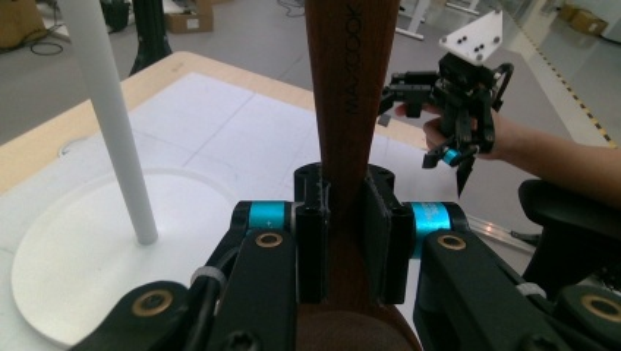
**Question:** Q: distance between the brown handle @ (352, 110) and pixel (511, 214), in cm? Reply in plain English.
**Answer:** The estimated distance from pixel (511, 214) to the brown handle @ (352, 110) is 164.3 cm.

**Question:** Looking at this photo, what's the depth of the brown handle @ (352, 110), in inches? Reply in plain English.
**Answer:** From the viewpoint of this photo, the brown handle @ (352, 110) is 3.2 in away.

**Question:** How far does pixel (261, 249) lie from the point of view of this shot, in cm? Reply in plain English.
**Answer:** Measured from the camera, pixel (261, 249) is 6.4 cm away.

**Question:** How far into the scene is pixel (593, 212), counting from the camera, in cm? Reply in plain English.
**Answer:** The camera is separated from pixel (593, 212) by 41.9 cm.

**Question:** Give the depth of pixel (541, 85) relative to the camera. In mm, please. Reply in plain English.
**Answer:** Pixel (541, 85) sits 2841 mm from the camera.

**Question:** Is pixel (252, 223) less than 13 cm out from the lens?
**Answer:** yes

